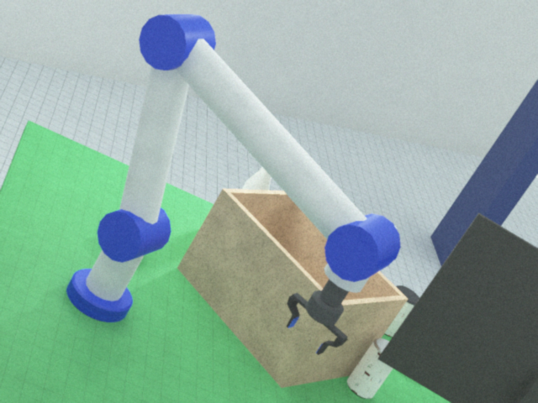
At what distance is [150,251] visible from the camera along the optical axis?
81.76 inches

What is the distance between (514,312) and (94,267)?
0.828 metres

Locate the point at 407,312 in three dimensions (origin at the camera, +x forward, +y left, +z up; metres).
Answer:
(2.625, -0.331, -0.266)

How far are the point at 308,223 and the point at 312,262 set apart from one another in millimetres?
89

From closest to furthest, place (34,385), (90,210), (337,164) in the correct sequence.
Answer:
(34,385), (90,210), (337,164)

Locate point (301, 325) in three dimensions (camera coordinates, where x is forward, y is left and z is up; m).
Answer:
(2.193, -0.065, -0.248)

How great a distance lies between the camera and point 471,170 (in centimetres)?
674.8

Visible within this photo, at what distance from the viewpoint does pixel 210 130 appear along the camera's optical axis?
516.6 cm

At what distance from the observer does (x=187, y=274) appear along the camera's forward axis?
7.873 feet

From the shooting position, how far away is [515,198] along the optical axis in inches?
195.36

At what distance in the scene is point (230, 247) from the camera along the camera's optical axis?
7.610 feet

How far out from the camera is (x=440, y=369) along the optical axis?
2.244 metres

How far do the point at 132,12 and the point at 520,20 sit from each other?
8.563ft

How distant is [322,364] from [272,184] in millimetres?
2753

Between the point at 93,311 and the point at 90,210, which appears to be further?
the point at 90,210

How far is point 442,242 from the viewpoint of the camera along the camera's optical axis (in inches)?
207.65

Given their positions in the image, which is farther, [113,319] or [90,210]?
[90,210]

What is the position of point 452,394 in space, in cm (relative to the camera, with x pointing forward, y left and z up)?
(225.7, -37.8, -39.7)

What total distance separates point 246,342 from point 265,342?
5.1cm

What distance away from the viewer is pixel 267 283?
225.2 cm

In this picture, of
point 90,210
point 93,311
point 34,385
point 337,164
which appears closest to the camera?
point 34,385

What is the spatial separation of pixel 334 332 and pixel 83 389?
446 mm

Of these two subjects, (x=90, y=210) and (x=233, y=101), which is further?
(x=90, y=210)
